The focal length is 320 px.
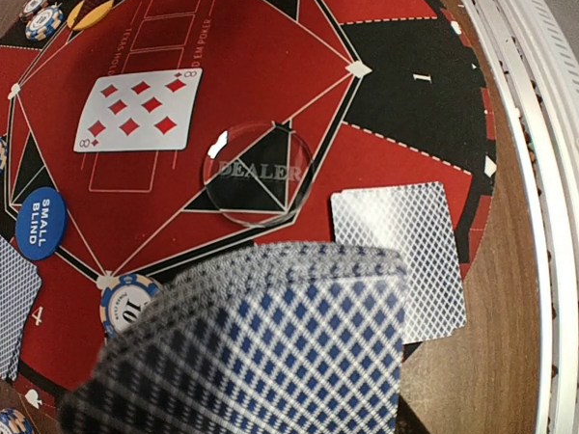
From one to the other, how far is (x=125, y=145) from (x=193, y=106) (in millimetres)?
49

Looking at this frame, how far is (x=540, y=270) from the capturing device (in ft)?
0.55

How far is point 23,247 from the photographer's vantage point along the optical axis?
16.6 centimetres

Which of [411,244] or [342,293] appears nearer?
[342,293]

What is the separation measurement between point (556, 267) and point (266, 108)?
22.0 cm

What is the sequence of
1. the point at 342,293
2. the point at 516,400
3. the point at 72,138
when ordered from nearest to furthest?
the point at 342,293 < the point at 516,400 < the point at 72,138

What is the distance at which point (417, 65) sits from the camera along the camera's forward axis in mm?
199

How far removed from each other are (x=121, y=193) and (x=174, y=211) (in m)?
0.04

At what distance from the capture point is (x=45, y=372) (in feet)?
0.49

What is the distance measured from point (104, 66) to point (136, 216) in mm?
129

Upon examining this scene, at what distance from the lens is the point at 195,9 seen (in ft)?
0.70

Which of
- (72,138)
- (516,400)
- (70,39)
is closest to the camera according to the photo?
(516,400)

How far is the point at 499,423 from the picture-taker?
0.474ft

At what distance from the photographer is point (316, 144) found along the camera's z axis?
7.25 inches

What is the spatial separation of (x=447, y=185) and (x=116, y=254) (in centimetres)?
19.9

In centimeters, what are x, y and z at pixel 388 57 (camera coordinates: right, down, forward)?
(6.8, -11.2, 20.1)

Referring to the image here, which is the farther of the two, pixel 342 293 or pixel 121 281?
pixel 121 281

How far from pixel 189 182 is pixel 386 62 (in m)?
0.15

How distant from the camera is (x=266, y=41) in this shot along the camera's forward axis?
0.667 ft

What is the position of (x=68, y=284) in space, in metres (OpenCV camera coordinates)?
(-0.136, 0.041, 0.165)

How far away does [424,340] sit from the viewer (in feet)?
0.52

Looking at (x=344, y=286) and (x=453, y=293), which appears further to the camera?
(x=453, y=293)

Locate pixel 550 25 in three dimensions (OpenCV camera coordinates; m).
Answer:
(0.269, -0.203, 0.221)
